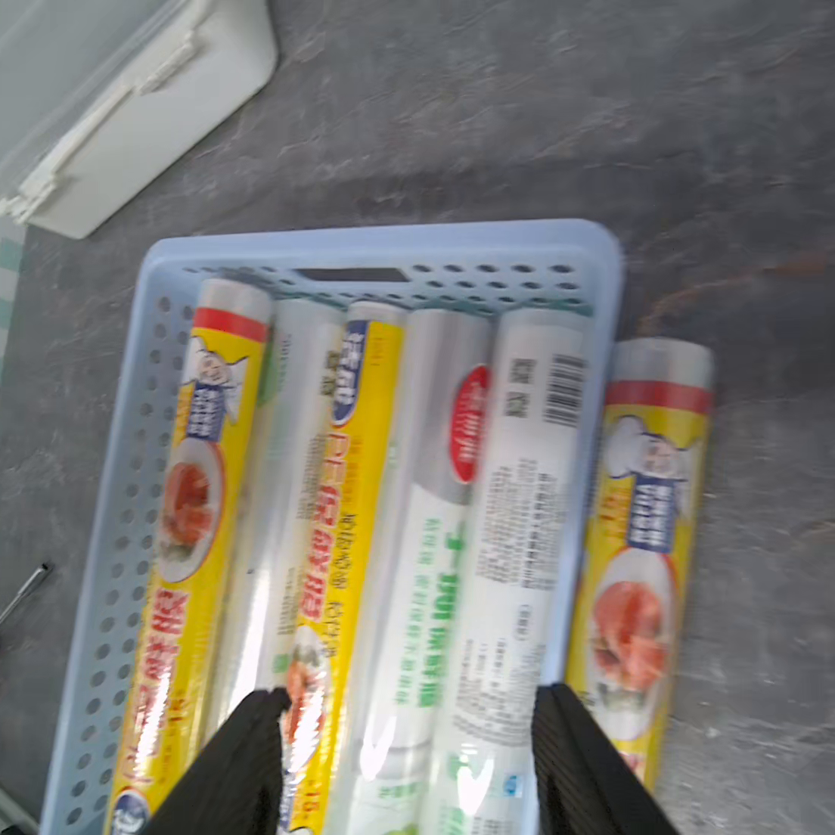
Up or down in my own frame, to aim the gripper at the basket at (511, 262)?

up

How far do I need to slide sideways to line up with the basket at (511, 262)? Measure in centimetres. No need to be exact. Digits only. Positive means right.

+4

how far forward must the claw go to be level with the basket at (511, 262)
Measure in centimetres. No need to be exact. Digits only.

15

